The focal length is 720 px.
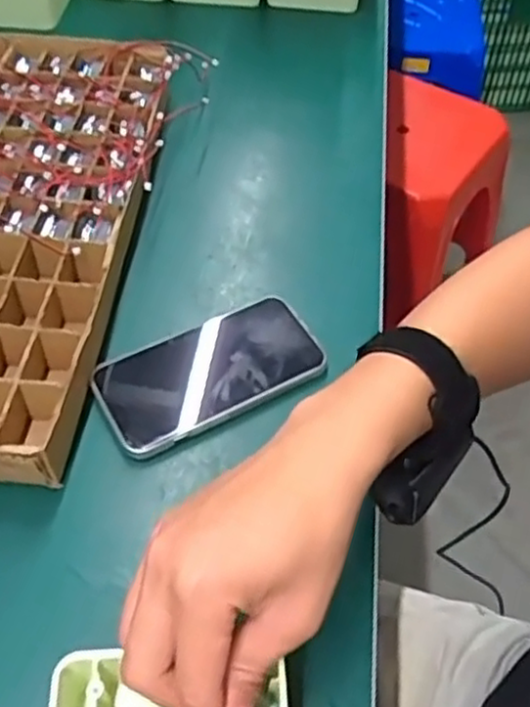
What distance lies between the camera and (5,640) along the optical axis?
39.0 cm

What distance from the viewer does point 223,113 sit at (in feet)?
2.118

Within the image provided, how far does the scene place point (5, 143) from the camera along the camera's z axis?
1.859 feet

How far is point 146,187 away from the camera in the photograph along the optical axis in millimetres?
528

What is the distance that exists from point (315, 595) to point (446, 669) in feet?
0.902

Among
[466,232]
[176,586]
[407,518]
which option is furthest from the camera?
[466,232]

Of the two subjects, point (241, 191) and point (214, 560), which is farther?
point (241, 191)

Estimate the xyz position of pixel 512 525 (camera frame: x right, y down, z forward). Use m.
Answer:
(0.413, 0.284, 1.215)

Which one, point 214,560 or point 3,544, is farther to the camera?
point 3,544

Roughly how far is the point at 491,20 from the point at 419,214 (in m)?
0.956

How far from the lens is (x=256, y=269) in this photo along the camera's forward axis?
1.820 feet

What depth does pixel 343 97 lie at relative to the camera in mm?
700

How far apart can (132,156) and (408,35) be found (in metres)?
0.990

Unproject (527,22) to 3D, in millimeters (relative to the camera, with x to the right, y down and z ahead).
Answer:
(650, -819, 1724)

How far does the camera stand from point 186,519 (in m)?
0.314

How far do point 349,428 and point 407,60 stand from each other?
115.6 cm

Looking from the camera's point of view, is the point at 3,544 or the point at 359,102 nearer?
the point at 3,544

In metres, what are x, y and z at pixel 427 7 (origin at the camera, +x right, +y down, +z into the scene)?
(0.329, -0.701, 1.411)

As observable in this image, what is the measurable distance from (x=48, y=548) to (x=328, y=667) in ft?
0.547

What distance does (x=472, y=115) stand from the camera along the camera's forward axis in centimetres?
113.3

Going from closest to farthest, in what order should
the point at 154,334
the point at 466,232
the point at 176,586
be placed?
the point at 176,586 < the point at 154,334 < the point at 466,232

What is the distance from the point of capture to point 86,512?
42.9 centimetres

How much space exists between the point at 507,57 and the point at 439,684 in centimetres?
168.9
